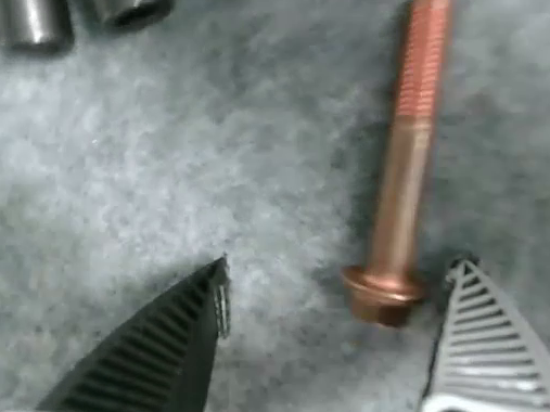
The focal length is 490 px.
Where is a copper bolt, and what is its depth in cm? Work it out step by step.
Pixel: (404, 158)
Edge pixels: (378, 322), (411, 2)
Span in pixels = sqrt((411 - 378)^2 + (322 - 2)^2) = 322 px
True span ≈ 7.5 cm
Depth = focal length * true span / span in pixels = 490 * 7.5 / 322 = 11.4 cm
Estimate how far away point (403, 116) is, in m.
0.113
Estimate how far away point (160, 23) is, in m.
0.130
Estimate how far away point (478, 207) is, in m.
0.118
